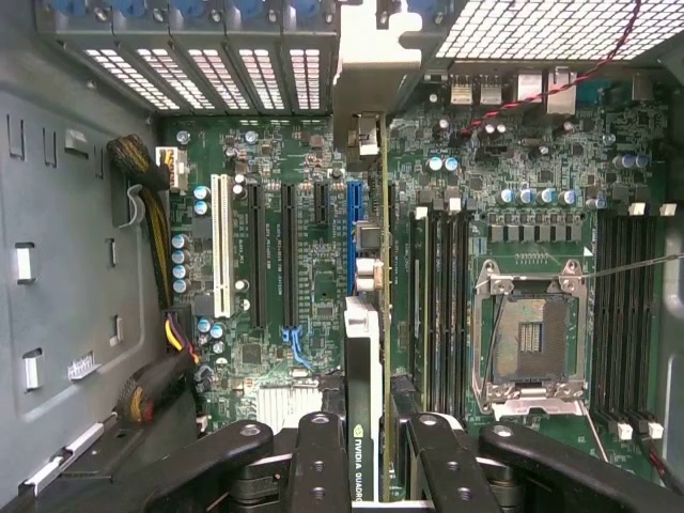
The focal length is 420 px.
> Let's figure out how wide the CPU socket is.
7.6 cm
